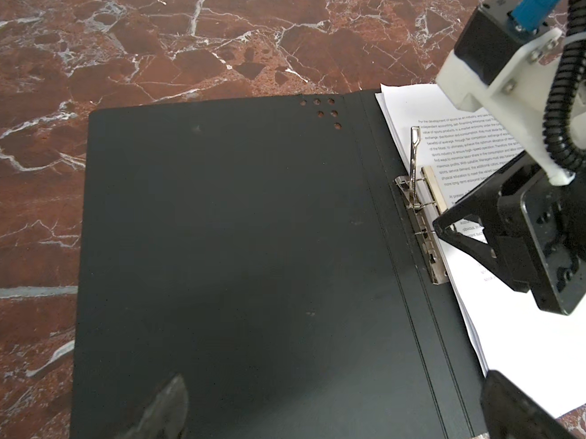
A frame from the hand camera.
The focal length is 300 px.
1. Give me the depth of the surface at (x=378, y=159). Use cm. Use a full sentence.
The z-distance from the camera to the surface at (x=378, y=159) is 28.8 centimeters.
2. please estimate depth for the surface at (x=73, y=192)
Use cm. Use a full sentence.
From where the picture was taken, the surface at (x=73, y=192) is about 26.1 centimeters away.
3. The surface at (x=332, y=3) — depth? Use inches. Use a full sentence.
From the lens, the surface at (x=332, y=3) is about 14.8 inches away.
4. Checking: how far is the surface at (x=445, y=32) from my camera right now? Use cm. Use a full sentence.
The distance between the lens and the surface at (x=445, y=32) is 37.4 centimeters.
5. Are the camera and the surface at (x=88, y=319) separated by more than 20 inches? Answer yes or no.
no
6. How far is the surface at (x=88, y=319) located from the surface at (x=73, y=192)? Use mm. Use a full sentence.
The distance separating the surface at (x=88, y=319) and the surface at (x=73, y=192) is roughly 96 millimeters.
